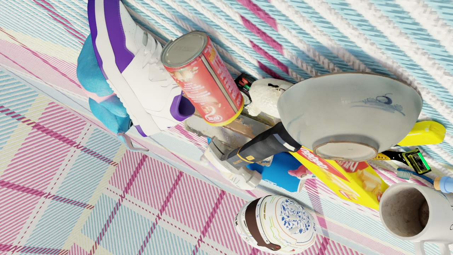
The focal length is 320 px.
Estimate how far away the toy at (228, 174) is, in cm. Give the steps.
Endpoints: (200, 157), (258, 183)
True size ≈ 21.4 cm
Size in the image = √((258 − 200)² + (183 − 157)²) = 64 px
Depth = focal length × true size ÷ size in the image = 320 × 21.4 ÷ 64 = 107.0 cm
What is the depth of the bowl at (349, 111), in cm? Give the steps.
Endpoints: (277, 108), (422, 108)
True size ≈ 15.9 cm
Size in the image = 422 − 277 = 145 px
Depth = focal length × true size ÷ size in the image = 320 × 15.9 ÷ 145 = 35.1 cm
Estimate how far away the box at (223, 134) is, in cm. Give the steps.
Endpoints: (184, 119), (272, 160)
True size ≈ 19.8 cm
Size in the image = √((272 − 184)² + (160 − 119)²) = 97 px
Depth = focal length × true size ÷ size in the image = 320 × 19.8 ÷ 97 = 65.3 cm
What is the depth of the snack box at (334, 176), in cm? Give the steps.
Endpoints: (290, 153), (388, 185)
True size ≈ 16.5 cm
Size in the image = √((388 − 290)² + (185 − 153)²) = 103 px
Depth = focal length × true size ÷ size in the image = 320 × 16.5 ÷ 103 = 51.3 cm
